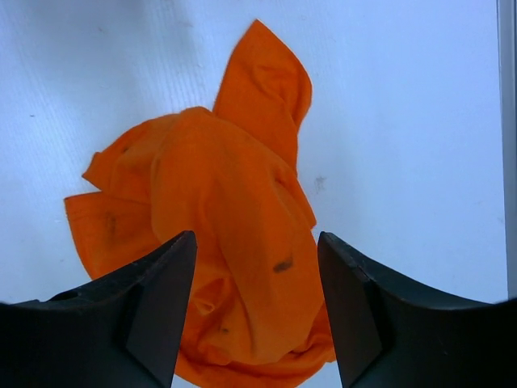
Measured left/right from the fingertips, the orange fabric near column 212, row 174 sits 1.2 inches left.
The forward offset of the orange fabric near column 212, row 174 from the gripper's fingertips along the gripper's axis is 3.1 inches.
